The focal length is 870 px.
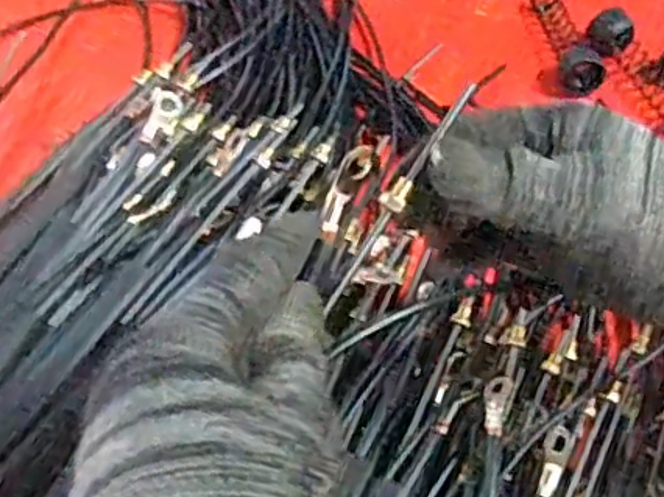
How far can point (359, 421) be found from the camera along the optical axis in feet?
1.442

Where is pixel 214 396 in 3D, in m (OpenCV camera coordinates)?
(-0.028, 0.035, 0.228)

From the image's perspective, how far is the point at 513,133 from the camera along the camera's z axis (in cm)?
30.0

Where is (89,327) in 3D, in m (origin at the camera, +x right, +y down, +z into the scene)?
(-0.116, 0.036, 0.461)

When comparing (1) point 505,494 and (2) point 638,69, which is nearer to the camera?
(1) point 505,494

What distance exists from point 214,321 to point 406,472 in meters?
0.212

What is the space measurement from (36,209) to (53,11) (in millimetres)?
212

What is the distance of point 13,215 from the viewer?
1.736 ft

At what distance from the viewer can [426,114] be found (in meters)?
0.567

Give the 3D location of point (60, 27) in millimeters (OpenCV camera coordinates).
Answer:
(-193, -162, 651)

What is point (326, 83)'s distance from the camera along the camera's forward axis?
0.589 metres

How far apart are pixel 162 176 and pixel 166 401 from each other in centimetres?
29.0

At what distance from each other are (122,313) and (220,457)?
0.253 metres

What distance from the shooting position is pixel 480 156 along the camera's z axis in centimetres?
28.2

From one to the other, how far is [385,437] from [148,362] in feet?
0.730

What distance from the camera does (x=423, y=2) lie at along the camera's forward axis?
63.8 cm

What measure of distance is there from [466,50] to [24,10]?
0.332 metres

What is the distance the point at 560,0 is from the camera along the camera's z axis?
0.595 metres

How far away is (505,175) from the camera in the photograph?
0.279 meters
